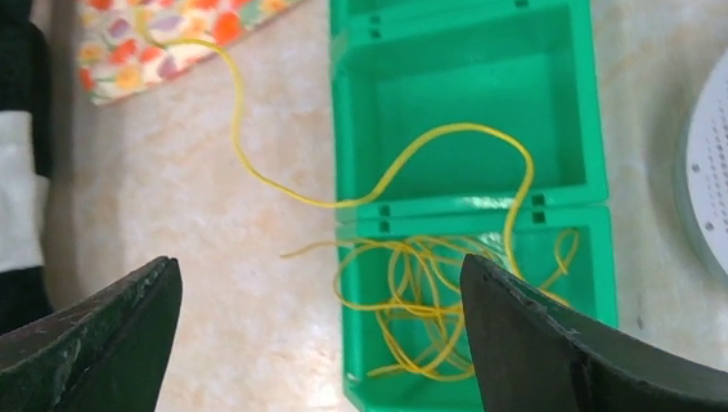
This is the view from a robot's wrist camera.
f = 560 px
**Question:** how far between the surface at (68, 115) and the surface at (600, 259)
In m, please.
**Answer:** Straight line: 0.532 metres.

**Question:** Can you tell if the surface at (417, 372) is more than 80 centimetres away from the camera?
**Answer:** No

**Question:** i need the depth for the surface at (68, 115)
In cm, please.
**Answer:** I'd estimate 57.1 centimetres.

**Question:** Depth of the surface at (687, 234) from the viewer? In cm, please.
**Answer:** That's 33.7 centimetres.

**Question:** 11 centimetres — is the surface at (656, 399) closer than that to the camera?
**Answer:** Yes

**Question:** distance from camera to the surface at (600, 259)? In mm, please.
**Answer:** The camera is 291 millimetres from the surface at (600, 259).

